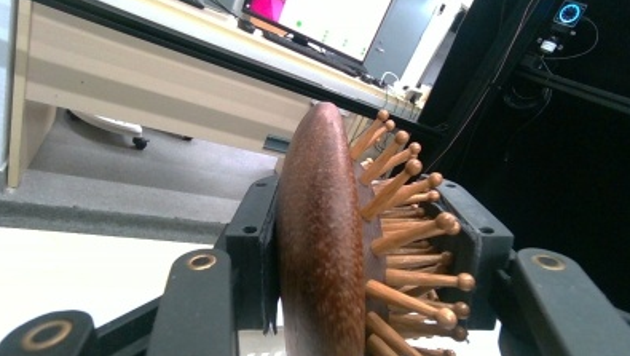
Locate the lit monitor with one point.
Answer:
322,16
